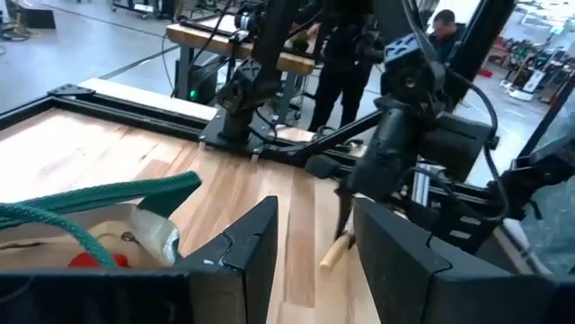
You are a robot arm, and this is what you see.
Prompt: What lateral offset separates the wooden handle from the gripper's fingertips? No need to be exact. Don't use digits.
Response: Six centimetres to the right.

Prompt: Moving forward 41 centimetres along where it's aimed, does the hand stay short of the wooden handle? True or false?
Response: False.

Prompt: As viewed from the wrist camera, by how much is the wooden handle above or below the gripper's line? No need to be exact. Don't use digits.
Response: Eighteen centimetres down.

